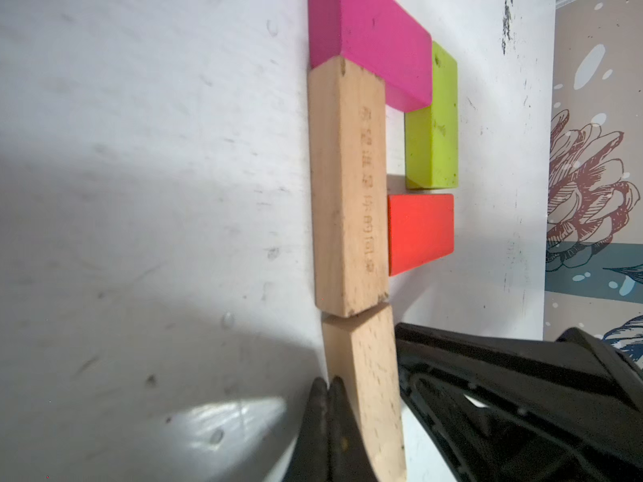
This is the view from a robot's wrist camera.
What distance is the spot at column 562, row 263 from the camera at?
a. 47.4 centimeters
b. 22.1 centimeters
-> a.
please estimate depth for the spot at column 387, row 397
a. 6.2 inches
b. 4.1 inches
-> b.
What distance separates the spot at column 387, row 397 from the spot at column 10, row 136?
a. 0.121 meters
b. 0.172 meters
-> a.
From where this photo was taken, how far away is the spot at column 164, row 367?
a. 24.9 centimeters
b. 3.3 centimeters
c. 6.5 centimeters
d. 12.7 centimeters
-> c.
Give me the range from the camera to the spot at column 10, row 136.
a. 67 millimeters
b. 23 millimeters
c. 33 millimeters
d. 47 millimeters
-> d.
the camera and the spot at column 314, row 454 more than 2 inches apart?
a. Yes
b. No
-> a.
